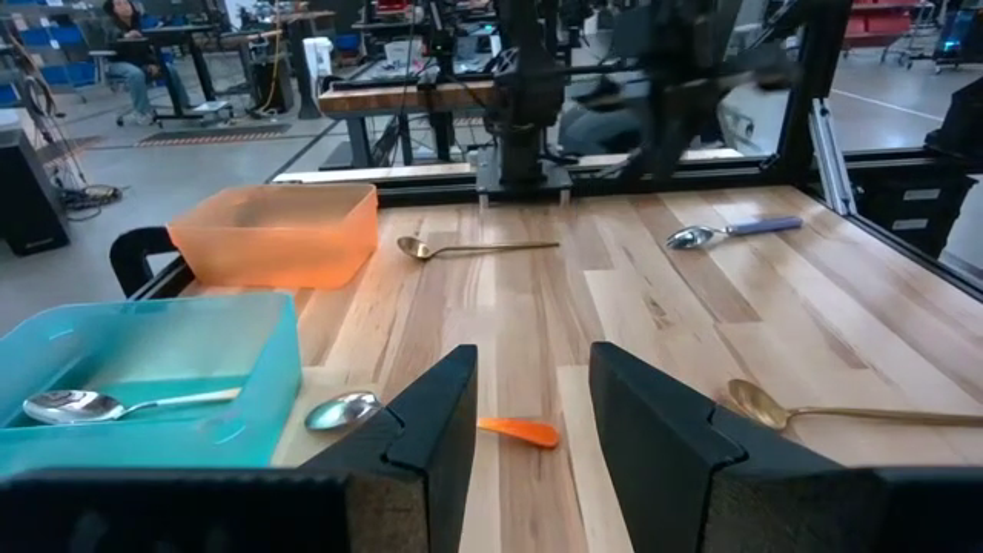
Q: teleop check: sideways distance from claw to the teal bin @ (134,351) (centimeters)? No need to be exact.
A: 28 cm left, approximately.
Q: What's the remaining forward stroke to the teal bin @ (134,351) (centimeters)? No need to be exact.
A: 24 cm or so.
